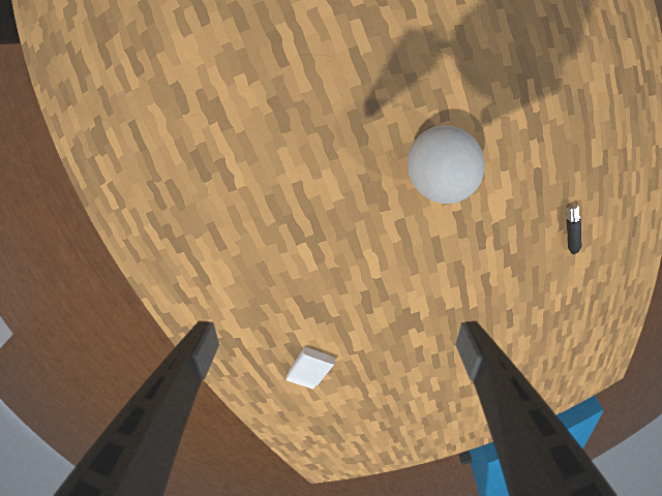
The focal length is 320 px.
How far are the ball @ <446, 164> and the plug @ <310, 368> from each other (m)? around 0.249 m
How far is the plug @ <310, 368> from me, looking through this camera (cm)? around 33.0 cm
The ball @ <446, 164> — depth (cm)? around 19.0 cm
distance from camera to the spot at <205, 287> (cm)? around 29.7 cm
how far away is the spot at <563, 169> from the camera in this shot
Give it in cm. around 24.2 cm
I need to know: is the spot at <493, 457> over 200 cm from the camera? no
